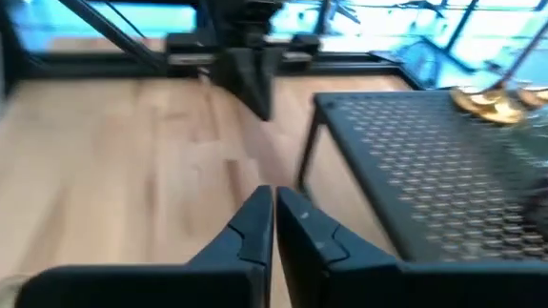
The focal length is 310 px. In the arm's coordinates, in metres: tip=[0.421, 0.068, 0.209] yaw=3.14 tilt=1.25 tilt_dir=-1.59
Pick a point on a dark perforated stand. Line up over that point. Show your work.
Dark perforated stand: pixel (445, 178)
Where the gripper would land: below the image
Gap right in the image: about 0.148 m
Gap up in the image: about 0.098 m
Image right, in the arm's axes = (cos(yaw), sin(yaw)) = (cos(3.14), sin(3.14)) = (-1.000, 0.002)
Image up, in the arm's axes = (-sin(yaw), cos(yaw)) = (-0.002, -1.000)
Move = gap right * image right + gap up * image up = 0.148 * (-1.000, 0.002) + 0.098 * (-0.002, -1.000) = (-0.148, -0.098) m
Target = tip + move = (0.421, 0.068) + (-0.148, -0.098) = (0.273, -0.030) m
Distance to move = sqrt((-0.148)^2 + (-0.098)^2) = 0.178 m
Lined up before moving (within 0.02 m)? 0.178 >= 0.02, so no
